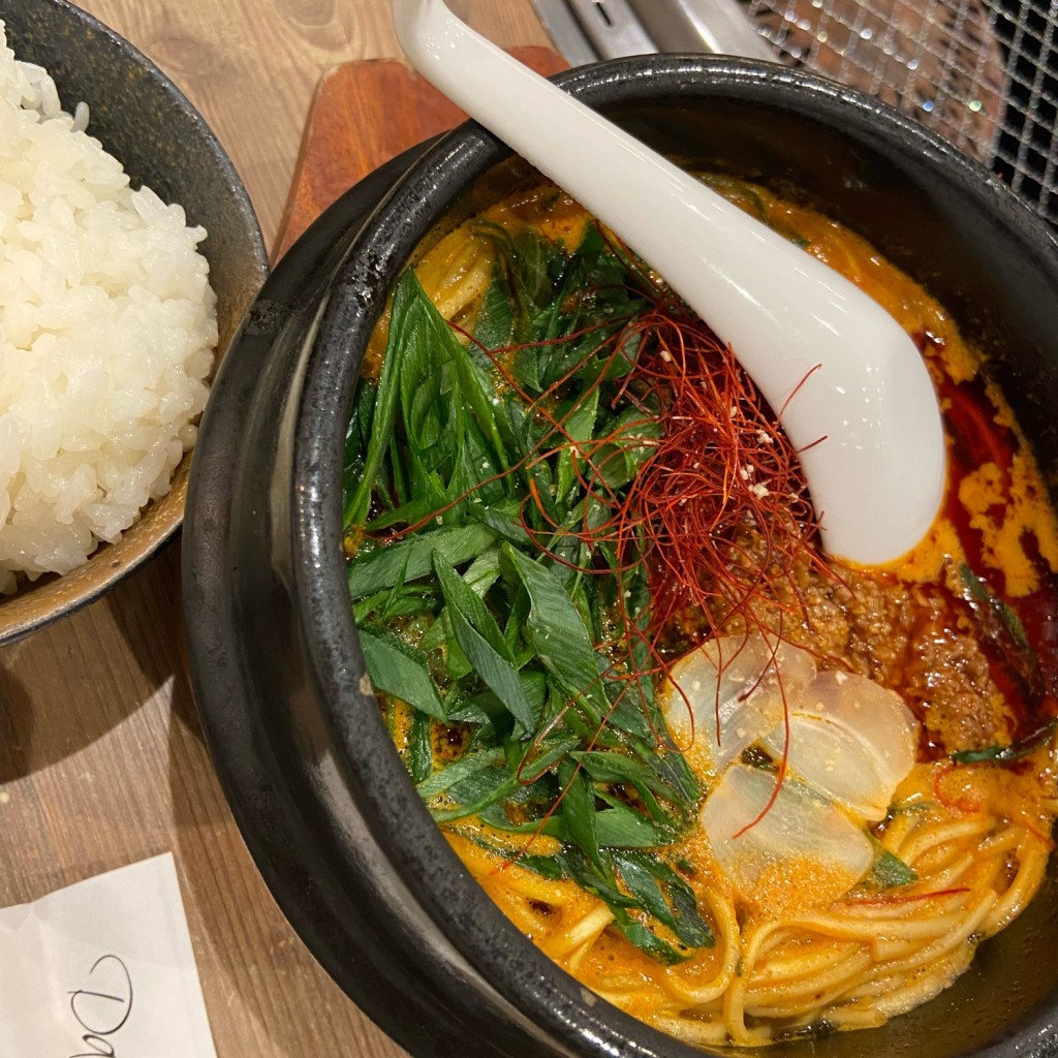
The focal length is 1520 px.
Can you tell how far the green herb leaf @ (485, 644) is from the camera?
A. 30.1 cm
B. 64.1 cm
A
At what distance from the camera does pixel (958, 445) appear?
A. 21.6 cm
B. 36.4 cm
B
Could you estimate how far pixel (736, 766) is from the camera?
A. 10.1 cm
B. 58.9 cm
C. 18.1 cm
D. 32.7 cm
D
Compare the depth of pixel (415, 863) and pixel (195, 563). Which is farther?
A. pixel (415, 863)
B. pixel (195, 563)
B
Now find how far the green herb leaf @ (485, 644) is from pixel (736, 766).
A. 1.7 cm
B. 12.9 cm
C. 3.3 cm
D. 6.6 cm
D
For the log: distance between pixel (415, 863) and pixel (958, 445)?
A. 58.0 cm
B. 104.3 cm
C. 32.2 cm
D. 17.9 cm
D
